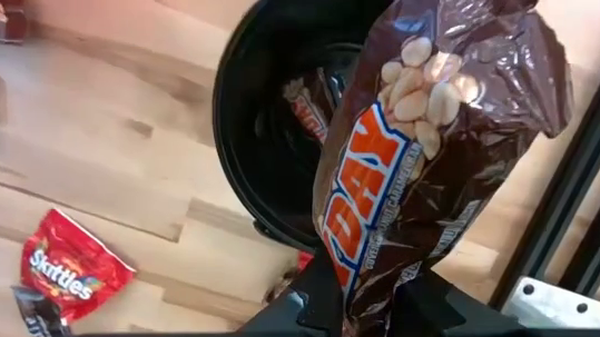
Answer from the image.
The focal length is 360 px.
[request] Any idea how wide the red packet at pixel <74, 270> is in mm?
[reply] ~80 millimetres
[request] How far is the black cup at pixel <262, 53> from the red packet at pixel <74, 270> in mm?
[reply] ~241 millimetres
